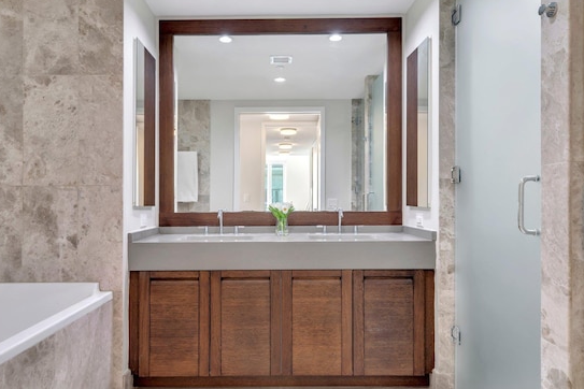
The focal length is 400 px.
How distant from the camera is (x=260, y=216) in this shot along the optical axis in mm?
3020

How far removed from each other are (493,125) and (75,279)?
7.82ft

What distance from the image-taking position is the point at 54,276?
2.30m

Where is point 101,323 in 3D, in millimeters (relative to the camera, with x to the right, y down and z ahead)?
(-1035, 704, 2150)

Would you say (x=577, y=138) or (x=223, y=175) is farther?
(x=223, y=175)

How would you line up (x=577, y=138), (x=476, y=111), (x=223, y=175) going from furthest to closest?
(x=223, y=175), (x=476, y=111), (x=577, y=138)

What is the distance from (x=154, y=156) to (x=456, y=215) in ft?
6.65

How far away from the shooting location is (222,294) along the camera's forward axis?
2425 mm

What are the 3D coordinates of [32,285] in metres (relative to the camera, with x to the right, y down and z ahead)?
(-1.47, 0.52, 2.23)

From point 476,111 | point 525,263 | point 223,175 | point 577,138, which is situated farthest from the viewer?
point 223,175

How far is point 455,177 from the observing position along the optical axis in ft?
7.60

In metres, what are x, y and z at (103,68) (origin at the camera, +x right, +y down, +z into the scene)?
(-1.09, -0.73, 2.30)

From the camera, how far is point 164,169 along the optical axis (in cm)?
295

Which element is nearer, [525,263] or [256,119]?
[525,263]

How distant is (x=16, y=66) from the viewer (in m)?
2.30

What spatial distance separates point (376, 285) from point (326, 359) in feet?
1.78

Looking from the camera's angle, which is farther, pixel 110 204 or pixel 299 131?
pixel 299 131

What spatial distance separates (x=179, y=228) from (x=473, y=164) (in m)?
2.00

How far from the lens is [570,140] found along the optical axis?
4.06 feet

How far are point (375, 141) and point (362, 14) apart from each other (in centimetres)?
92

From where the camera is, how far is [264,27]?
2.97 meters

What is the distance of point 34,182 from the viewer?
2.30m

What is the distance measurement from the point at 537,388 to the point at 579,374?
0.50 metres
